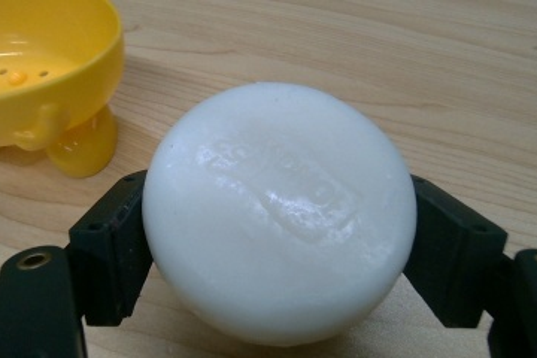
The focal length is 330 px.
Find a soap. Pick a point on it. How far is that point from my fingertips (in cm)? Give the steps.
Where the fingertips would meet: at (268, 197), depth ~ 11.2 cm
Soap: at (279, 205), depth ~ 6.9 cm
Ahead = object depth - fingertip depth = 6.9 - 11.2 = -4.3 cm
Right of the fingertips ~ -0.1 cm
Down from the fingertips ~ -0.1 cm
Total distance = sqrt(ahead**2 + right**2 + down**2) = sqrt((-4.3)**2 + (-0.1)**2 + (-0.1)**2) = 4.3 cm
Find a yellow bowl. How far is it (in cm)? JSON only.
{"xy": [24, 55], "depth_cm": 15.1}
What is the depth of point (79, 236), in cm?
6.5
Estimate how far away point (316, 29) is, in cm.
19.3
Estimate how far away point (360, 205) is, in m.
0.070
